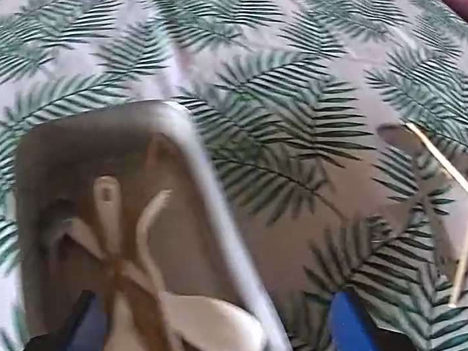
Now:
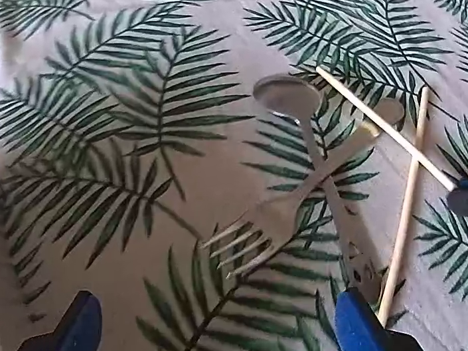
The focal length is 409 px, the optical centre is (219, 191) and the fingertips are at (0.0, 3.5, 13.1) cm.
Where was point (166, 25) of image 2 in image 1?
[310, 70]
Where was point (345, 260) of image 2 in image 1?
[435, 250]
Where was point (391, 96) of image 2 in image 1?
[463, 152]
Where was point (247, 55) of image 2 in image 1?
[369, 105]
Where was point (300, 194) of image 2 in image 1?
[408, 205]
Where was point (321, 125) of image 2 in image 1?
[419, 163]
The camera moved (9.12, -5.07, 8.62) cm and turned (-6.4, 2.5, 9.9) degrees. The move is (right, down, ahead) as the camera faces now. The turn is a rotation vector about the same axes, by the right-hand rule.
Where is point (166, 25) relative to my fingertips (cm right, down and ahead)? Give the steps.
Match in image 1: (310, 70)
Lens distortion: too large to triangulate
Estimated depth ~ 30.0 cm
Right of the camera ~ -4.2 cm
Down from the camera ~ -13.0 cm
Offset = (right, down, depth) - fingertips = (-4.2, -13.0, 30.0) - (0.0, 3.5, 13.1) = (-4.2, -16.5, 16.9) cm
If I closed now, would that point be between the fingertips? no
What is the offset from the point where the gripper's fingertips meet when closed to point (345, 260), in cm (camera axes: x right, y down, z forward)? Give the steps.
Match in image 1: (435, 250)
Lens distortion: large, but it has little effect on this depth
With the camera's turn undone = (435, 250) rotated by (6.4, -2.5, -9.9) degrees = (415, 168)
Parallax in y = 168 - 260 = -92 px
Pixels from centre = 168 - 191 = -23 px
Depth = (focal length * move down - pixels from centre * move ahead) / parallax = (409 * (-5.07) - (-23) * 8.62) / (-92) = (-2073.63 - (-198.26)) / (-92) = -1875.37 / (-92) = 20.4 cm
Right of the camera ~ 6.5 cm
Down from the camera ~ 3.6 cm
Offset = (right, down, depth) - fingertips = (6.5, 3.6, 20.4) - (0.0, 3.5, 13.1) = (6.5, 0.1, 7.3) cm
If I closed now, would that point be between the fingertips? no
